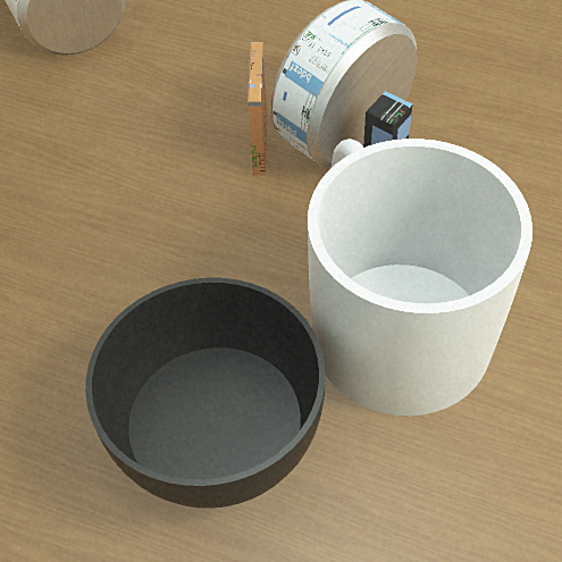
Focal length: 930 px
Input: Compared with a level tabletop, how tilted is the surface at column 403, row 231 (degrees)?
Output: 88 degrees
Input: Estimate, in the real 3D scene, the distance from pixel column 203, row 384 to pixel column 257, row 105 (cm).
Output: 14.8 centimeters
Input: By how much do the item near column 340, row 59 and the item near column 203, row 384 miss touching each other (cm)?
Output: 10.1 centimeters
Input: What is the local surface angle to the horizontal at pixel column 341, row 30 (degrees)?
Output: 9 degrees
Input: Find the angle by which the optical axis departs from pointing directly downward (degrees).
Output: 36 degrees
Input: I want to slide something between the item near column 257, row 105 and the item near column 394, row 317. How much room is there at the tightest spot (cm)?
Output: 5.3 centimeters
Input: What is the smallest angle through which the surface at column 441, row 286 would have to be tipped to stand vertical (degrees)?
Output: 90 degrees
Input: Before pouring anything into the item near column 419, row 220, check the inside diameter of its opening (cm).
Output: 8.5 centimeters
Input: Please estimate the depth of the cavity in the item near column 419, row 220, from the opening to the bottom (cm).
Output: 8.5 centimeters
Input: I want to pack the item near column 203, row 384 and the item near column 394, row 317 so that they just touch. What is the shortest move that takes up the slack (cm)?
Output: 0.7 centimeters
